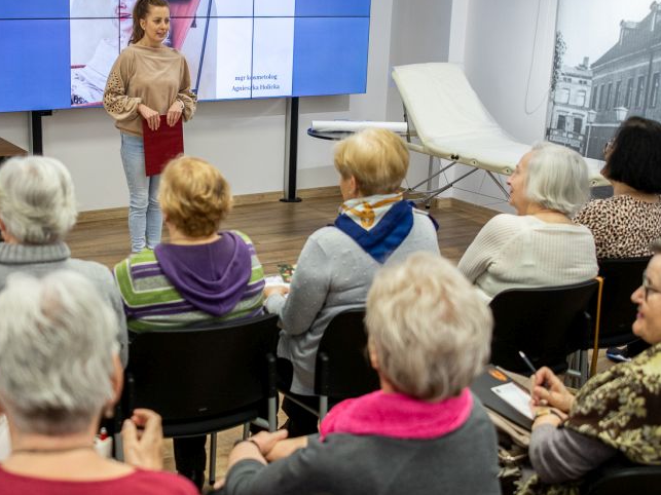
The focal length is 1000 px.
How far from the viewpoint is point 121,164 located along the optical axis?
6.79 metres

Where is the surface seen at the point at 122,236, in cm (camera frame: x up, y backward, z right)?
(7, -636, -133)

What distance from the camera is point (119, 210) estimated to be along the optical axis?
680 cm

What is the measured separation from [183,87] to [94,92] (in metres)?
0.91

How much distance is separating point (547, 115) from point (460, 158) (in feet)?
3.25

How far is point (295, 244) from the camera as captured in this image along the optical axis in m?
6.33

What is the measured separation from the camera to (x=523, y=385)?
2.52 m

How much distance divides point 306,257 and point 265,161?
4.71m

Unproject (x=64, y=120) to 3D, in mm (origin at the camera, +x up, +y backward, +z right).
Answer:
(824, -6424, -1728)

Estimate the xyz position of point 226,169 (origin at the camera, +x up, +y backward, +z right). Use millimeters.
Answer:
(565, -7229, -756)

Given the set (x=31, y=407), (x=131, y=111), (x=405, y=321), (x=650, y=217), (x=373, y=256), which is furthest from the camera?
(x=131, y=111)

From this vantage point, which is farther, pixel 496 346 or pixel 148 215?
pixel 148 215

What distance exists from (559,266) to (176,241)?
122 cm

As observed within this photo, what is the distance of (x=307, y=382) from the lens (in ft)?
9.74

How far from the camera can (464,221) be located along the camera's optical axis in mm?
7380

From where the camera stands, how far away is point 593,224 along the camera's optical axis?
3480mm

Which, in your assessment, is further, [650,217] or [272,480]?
[650,217]

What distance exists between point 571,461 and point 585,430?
8cm

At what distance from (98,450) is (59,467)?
27 centimetres

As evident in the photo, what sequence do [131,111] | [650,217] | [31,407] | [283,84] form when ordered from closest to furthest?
[31,407] → [650,217] → [131,111] → [283,84]

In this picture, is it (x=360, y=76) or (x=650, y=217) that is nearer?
(x=650, y=217)

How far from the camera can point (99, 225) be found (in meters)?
6.63

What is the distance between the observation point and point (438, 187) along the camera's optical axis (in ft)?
25.7
